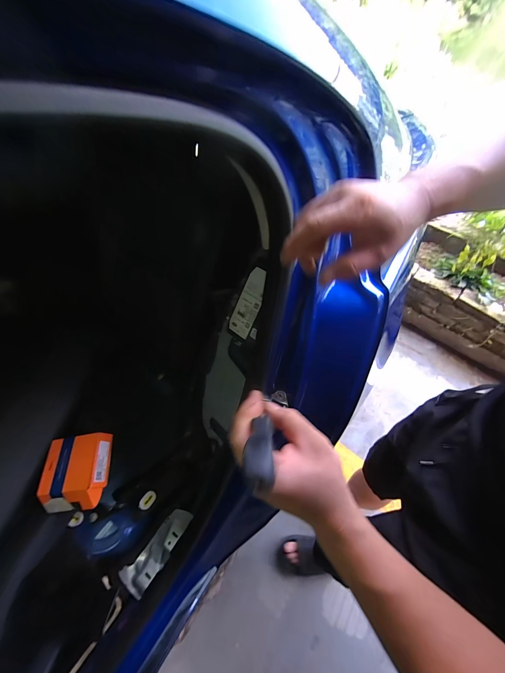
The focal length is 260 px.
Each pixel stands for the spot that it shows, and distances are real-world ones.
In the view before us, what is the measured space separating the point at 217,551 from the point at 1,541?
49.8cm

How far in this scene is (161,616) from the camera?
67.2cm

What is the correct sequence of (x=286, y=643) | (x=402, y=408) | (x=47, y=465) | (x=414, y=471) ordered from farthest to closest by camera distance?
(x=402, y=408) > (x=286, y=643) > (x=47, y=465) > (x=414, y=471)

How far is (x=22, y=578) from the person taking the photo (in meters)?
0.511

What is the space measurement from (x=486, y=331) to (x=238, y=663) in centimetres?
167.3

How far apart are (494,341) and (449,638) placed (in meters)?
1.581

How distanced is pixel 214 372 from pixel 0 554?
21.36 inches

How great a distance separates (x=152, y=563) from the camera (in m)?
0.679

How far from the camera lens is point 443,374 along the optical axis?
4.750 feet

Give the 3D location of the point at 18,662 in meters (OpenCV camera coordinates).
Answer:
(-0.513, 0.719, 0.577)

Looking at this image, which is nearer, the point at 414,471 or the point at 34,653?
the point at 414,471

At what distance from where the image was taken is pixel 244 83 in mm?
240

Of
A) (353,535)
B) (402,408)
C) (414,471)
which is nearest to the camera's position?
(353,535)

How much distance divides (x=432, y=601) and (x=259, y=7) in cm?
61.7

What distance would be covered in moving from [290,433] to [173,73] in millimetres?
306

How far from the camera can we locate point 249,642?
0.836 metres

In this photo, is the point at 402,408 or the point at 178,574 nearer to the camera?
the point at 178,574

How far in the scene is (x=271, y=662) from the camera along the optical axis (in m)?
0.811

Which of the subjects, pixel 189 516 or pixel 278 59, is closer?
pixel 278 59

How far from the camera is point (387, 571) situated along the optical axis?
0.698 ft

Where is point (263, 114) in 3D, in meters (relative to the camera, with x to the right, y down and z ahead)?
(0.011, -0.227, 0.275)

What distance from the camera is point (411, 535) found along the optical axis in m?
0.431

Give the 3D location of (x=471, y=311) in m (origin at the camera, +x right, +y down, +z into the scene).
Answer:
(1.109, -0.121, 1.328)
